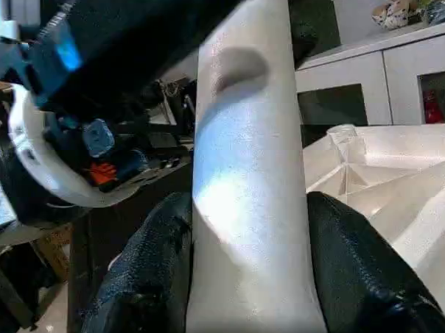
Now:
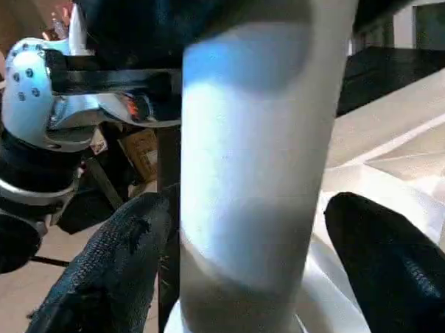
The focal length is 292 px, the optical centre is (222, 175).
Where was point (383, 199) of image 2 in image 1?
hidden
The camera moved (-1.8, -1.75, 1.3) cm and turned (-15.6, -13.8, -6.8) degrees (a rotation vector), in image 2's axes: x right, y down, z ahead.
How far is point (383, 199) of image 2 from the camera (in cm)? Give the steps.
In image 1: hidden, so can't triangulate
Estimated depth ~ 32.2 cm
